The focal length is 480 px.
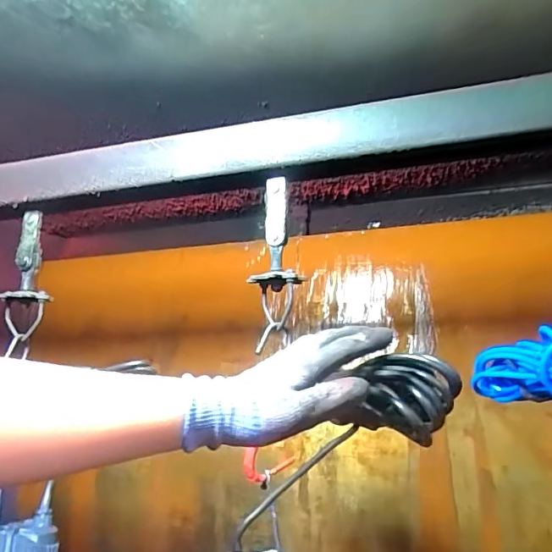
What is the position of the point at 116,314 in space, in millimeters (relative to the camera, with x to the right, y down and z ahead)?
(-552, 133, 1672)

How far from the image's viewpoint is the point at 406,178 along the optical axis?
1.354m

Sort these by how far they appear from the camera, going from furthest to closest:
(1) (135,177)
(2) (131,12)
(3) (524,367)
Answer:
(2) (131,12) → (1) (135,177) → (3) (524,367)

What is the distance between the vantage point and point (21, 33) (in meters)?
0.810

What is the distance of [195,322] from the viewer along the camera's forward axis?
161.9cm

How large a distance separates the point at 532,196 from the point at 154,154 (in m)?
1.200

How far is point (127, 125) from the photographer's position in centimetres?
103.9

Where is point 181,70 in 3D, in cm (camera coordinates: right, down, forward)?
(-17.9, -39.0, 91.8)

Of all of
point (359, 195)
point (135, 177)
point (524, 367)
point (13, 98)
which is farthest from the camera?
point (359, 195)

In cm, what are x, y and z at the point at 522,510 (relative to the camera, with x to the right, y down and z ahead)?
(58.6, 55.6, 114.8)

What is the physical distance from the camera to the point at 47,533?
682 mm

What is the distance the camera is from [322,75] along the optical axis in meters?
0.984

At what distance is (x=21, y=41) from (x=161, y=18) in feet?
0.822

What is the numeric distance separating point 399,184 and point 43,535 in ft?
3.863

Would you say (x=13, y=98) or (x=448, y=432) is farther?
(x=448, y=432)

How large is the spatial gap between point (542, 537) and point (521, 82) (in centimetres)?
107.1

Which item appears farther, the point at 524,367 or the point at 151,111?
the point at 151,111

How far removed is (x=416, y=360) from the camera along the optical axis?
48.3 cm

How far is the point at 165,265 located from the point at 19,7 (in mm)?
933

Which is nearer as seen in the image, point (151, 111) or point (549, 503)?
point (151, 111)

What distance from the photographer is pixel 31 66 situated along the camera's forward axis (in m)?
0.884

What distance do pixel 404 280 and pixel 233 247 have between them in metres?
0.519

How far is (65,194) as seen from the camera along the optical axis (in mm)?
716
